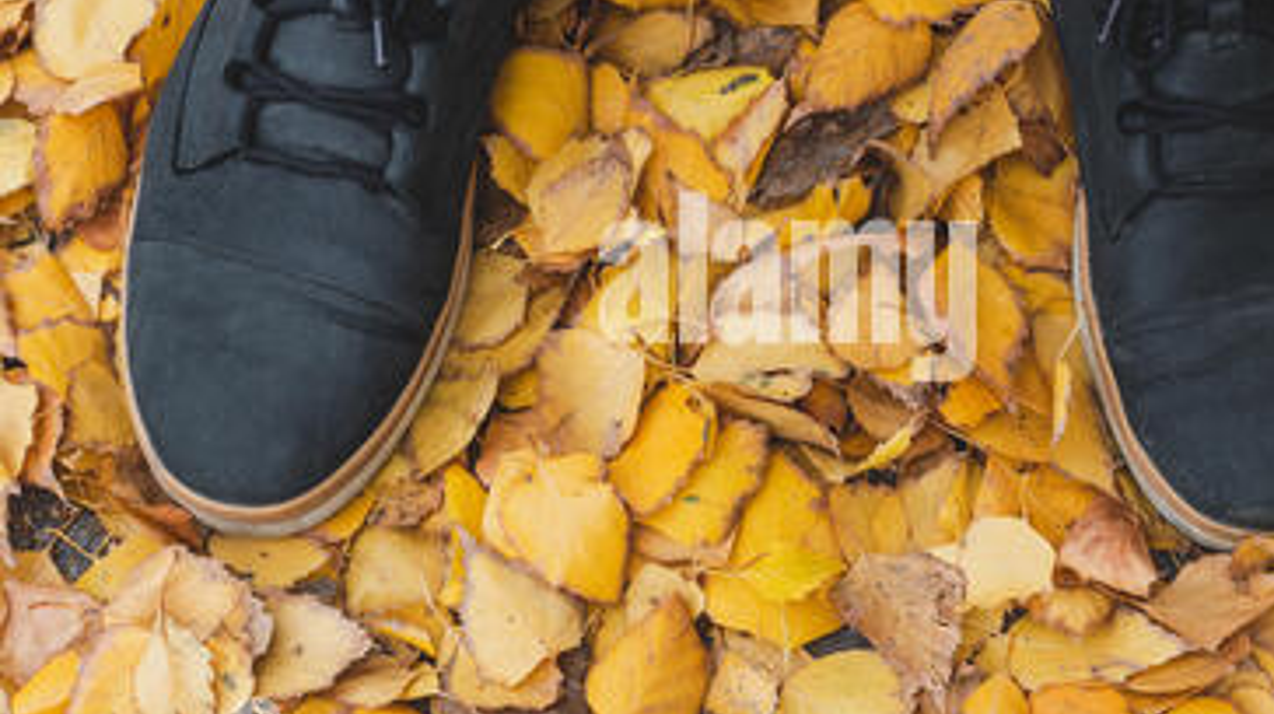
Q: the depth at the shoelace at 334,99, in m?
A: 0.640
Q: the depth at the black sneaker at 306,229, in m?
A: 0.638
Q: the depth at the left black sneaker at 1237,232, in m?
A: 0.632
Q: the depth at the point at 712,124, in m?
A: 0.669
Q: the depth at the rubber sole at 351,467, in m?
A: 0.639
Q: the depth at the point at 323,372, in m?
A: 0.633
